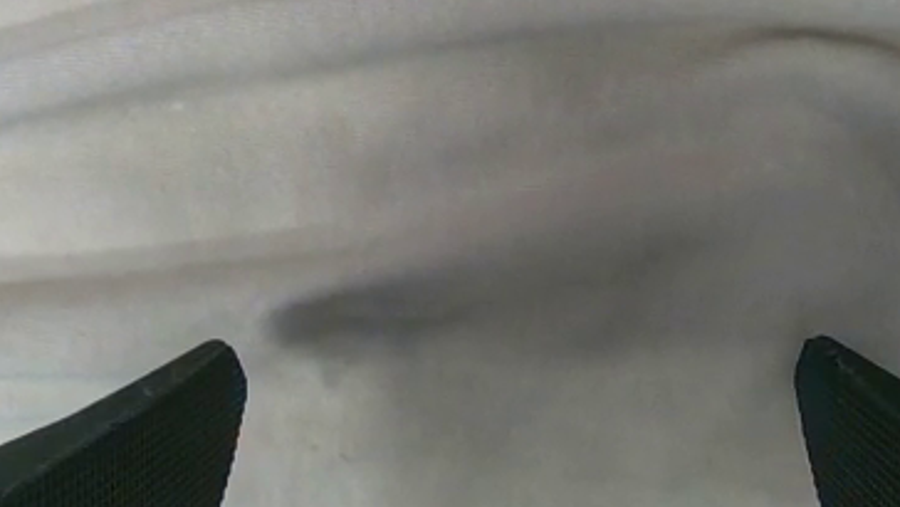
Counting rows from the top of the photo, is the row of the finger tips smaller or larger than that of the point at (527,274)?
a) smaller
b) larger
b) larger
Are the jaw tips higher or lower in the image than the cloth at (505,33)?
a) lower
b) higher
a) lower
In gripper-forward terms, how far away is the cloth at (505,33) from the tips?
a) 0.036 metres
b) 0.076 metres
a) 0.036 metres
